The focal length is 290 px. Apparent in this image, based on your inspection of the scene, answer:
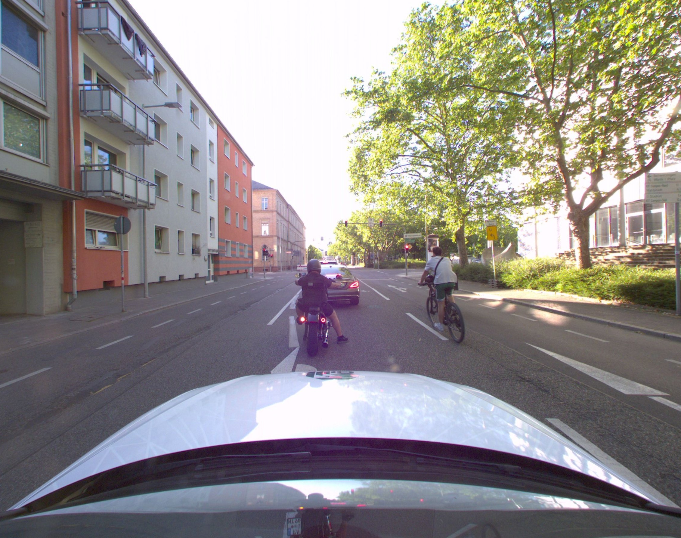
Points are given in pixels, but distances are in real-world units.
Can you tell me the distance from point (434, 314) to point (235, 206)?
23.3 metres

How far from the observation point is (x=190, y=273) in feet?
56.6

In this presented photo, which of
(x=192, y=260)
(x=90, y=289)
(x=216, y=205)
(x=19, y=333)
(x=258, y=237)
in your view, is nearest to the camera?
(x=19, y=333)

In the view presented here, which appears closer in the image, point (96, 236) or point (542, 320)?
point (542, 320)

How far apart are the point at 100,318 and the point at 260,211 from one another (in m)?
41.3

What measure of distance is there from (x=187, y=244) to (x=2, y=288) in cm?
873

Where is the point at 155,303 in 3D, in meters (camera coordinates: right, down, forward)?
(-7.40, 1.35, 11.27)

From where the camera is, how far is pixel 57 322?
7.81 metres

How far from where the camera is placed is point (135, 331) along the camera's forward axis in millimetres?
6848

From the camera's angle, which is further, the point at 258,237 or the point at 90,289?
the point at 258,237

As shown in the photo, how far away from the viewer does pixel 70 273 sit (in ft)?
29.8

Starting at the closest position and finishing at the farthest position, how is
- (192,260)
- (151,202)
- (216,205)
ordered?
1. (151,202)
2. (192,260)
3. (216,205)

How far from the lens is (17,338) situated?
620 centimetres

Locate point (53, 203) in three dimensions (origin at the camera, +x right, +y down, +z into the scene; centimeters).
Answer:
(-909, -205, 869)

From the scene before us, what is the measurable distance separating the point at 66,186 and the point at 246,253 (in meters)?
20.5

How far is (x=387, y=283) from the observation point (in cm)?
2029

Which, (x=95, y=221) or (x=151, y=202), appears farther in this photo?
(x=151, y=202)

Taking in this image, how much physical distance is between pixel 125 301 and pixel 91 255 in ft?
8.23

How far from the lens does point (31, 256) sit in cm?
841

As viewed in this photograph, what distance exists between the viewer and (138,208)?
11.8 metres

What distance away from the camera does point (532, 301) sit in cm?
1063

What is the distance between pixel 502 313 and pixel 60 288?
44.7 feet

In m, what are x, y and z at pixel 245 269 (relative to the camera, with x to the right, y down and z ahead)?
(-9.53, 0.06, 28.31)
